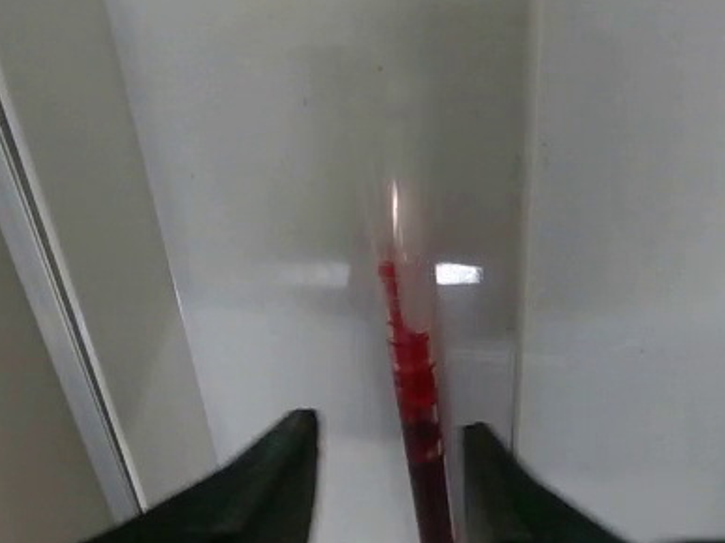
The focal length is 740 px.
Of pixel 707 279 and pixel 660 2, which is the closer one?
pixel 660 2

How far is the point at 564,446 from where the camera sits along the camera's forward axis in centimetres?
17.4

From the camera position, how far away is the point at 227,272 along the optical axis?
6.54 inches

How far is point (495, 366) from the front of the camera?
0.166 meters

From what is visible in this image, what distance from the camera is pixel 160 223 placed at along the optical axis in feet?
0.534

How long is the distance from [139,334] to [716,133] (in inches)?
4.85

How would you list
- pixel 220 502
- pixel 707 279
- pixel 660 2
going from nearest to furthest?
pixel 220 502 < pixel 660 2 < pixel 707 279

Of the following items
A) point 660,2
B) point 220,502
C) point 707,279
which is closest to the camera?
point 220,502

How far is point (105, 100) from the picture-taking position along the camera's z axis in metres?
0.147

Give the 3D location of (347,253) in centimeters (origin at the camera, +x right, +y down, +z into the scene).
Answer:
(-0.3, -0.4, 15.9)

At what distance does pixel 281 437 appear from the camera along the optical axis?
12.7 centimetres

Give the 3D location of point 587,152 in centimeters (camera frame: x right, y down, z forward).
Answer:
(4.3, -2.3, 14.1)

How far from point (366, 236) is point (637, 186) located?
0.182 ft

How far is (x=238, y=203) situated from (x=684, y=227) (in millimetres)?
91

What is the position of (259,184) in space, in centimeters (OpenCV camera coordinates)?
(-2.1, -1.7, 15.5)

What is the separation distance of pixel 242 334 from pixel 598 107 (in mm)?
92

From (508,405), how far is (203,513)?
97 mm

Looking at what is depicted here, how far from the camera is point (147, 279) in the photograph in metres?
0.162

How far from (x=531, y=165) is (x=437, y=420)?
6.0 cm

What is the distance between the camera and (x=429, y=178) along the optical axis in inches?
5.84

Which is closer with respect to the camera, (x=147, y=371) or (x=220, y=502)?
(x=220, y=502)

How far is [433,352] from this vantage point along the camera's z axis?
16.5cm

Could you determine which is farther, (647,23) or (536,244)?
(536,244)
